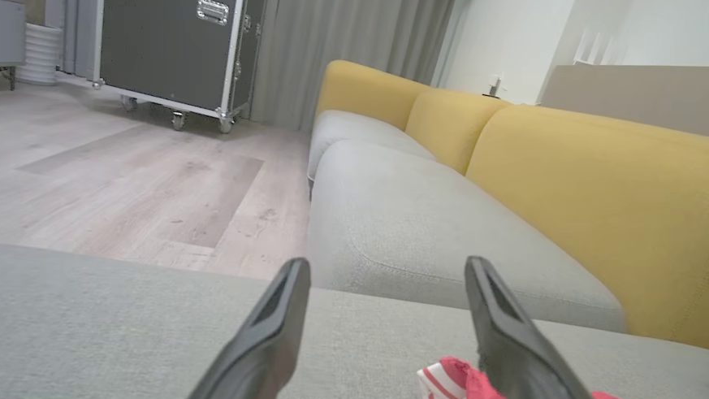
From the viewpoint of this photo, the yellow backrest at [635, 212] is 2.6 feet away.
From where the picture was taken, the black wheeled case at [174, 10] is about 7.6 feet away.
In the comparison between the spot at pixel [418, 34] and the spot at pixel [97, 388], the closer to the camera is the spot at pixel [97, 388].
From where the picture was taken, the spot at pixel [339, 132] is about 6.1 feet away.
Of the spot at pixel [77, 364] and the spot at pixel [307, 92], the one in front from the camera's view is the spot at pixel [77, 364].
